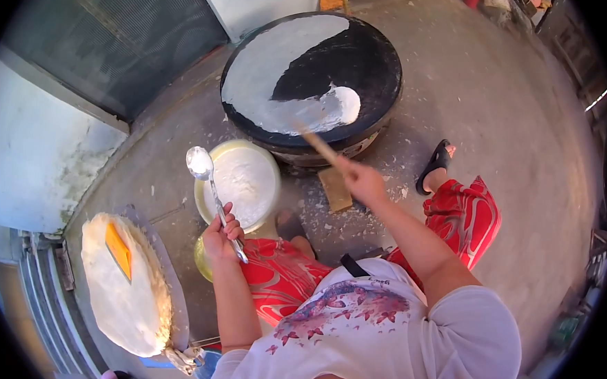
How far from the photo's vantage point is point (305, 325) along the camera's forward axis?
267 mm

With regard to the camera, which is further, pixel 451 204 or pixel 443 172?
pixel 443 172

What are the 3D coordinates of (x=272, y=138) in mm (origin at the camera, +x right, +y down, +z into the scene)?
(-84, -138, 557)

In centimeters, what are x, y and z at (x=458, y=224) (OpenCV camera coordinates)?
(36.9, 9.0, 40.1)

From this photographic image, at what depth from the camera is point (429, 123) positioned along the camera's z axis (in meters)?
0.814

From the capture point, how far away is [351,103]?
0.518m

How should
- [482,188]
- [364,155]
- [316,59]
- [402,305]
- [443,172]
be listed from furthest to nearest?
[364,155], [443,172], [316,59], [482,188], [402,305]

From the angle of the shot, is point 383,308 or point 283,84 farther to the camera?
point 283,84

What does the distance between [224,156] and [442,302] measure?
2.567 ft

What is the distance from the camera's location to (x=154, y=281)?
1.426 feet

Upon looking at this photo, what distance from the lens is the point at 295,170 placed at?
782mm

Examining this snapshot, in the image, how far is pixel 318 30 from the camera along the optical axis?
1.958 feet

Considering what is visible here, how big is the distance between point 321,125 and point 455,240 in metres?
0.442

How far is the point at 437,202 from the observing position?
1.837ft

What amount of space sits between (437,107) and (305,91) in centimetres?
70.3

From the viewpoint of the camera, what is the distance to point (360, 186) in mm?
446

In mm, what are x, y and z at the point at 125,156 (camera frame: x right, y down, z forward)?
(-1143, -187, 997)

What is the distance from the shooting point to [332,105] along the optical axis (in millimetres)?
534

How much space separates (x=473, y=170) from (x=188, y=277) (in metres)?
1.424

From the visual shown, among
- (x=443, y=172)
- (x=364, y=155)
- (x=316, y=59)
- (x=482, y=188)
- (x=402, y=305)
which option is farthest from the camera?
(x=364, y=155)

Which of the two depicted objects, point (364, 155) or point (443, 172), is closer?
point (443, 172)

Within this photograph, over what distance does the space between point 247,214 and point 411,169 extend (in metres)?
0.665

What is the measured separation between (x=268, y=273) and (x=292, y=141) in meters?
0.334
